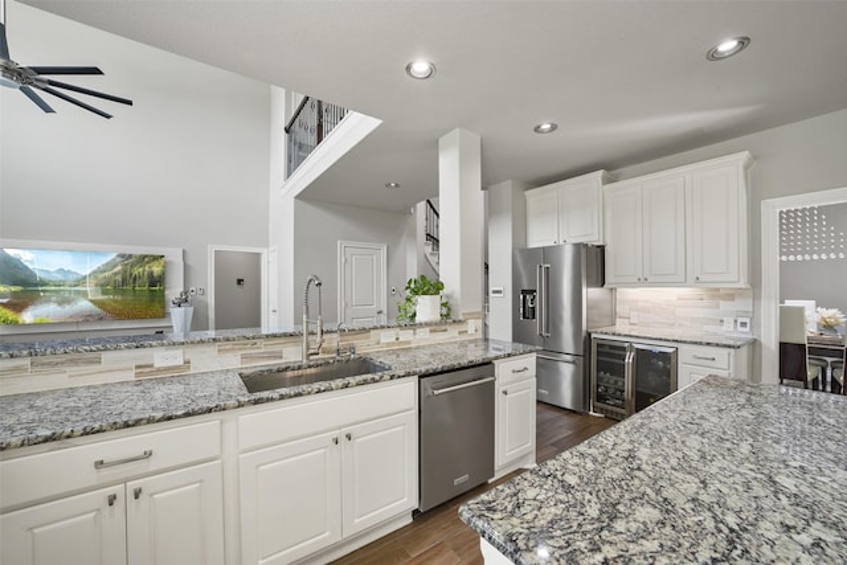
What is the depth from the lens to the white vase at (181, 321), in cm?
276.0
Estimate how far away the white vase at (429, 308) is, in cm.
269.7
